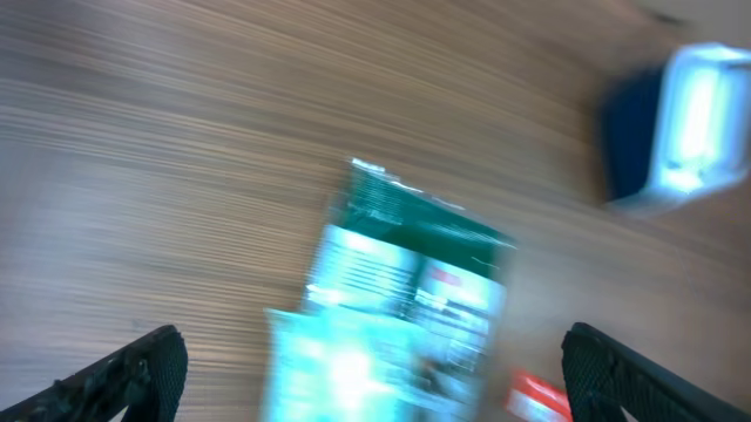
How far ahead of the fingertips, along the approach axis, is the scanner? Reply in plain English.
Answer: 22.8 centimeters.
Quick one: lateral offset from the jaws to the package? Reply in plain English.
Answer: Should be 1.5 centimeters to the right.
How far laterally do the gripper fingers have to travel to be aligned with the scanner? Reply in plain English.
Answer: For the scanner: 25.0 centimeters to the right.
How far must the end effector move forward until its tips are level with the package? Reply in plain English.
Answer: 13.2 centimeters or so.
